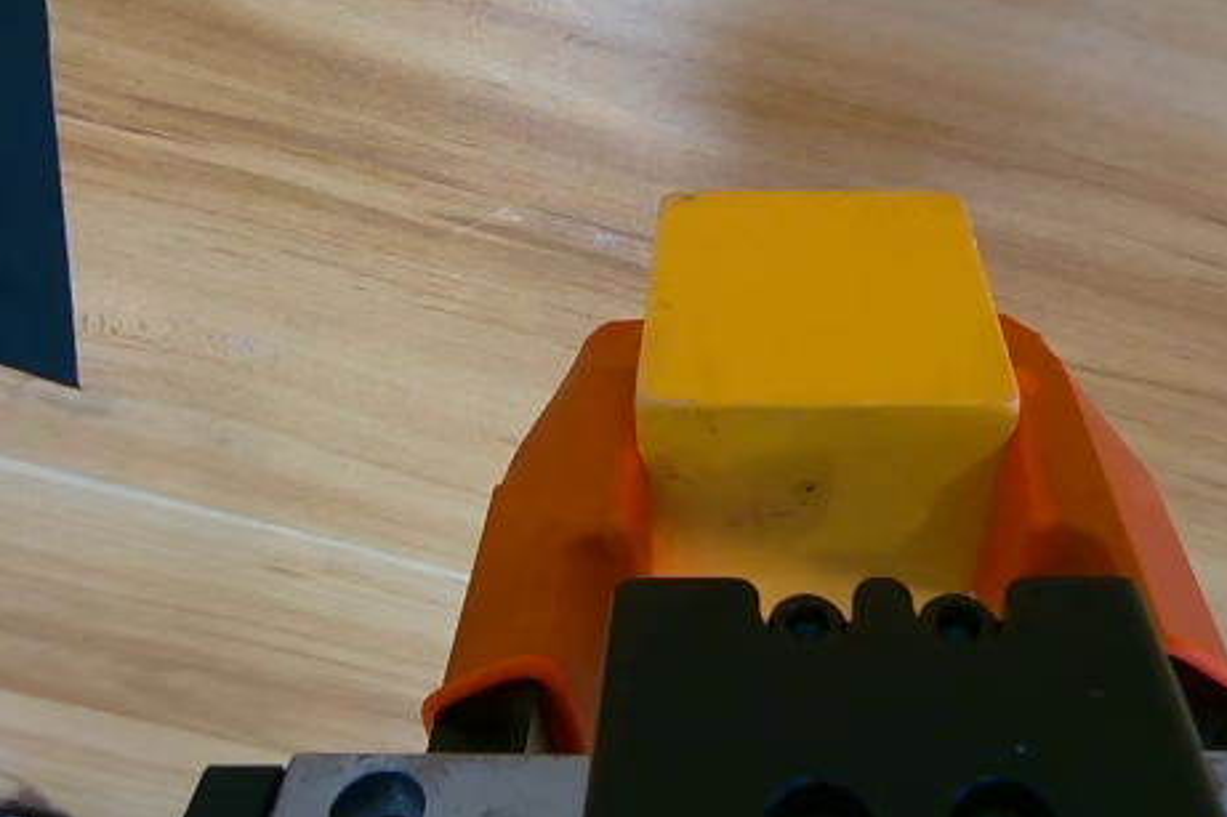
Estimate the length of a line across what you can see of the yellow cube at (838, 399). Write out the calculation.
Actual size ≈ 4.1 cm
Edge pixels: (637, 399), (1015, 399)
Apparent size = 1015 - 637 = 378 px
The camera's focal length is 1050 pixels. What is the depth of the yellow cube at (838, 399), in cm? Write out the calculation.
Distance from the camera = focal length × actual size / apparent size = 1050 × 4.1 / 378 = 11.4 cm
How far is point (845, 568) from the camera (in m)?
0.131
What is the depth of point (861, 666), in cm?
7.6
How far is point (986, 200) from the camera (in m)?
0.188
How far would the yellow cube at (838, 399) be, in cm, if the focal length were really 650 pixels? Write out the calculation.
Distance from the camera = focal length × actual size / apparent size = 650 × 4.1 / 378 = 7.1 cm
